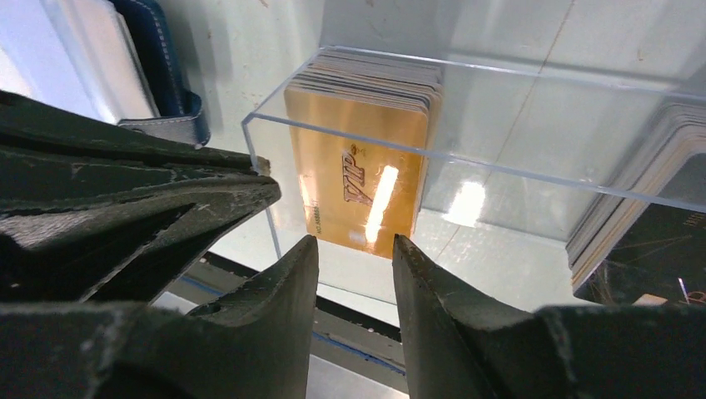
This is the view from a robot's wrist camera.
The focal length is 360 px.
How much further away from here is pixel x=78, y=71 than pixel x=643, y=248? Roughly is fine. -> About 7 cm.
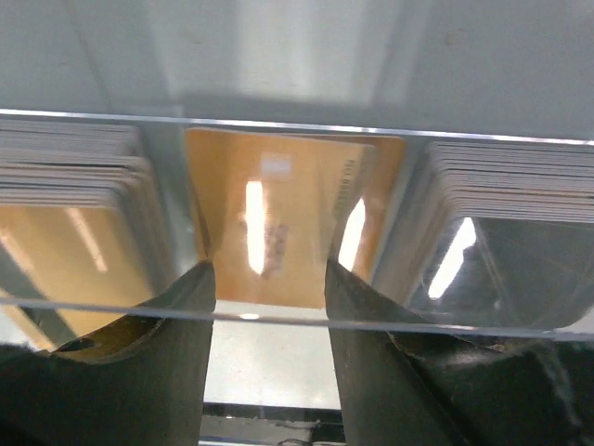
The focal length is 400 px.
How much further away from here is pixel x=243, y=362 than pixel x=200, y=94? Roughly is fine. -> About 13 cm.
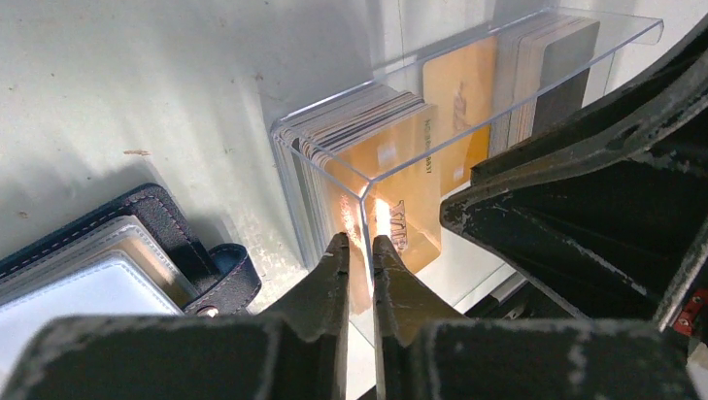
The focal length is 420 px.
How much further away from here is pixel x=213, y=191 than pixel x=693, y=76? Roughly is fine. -> About 7 cm.
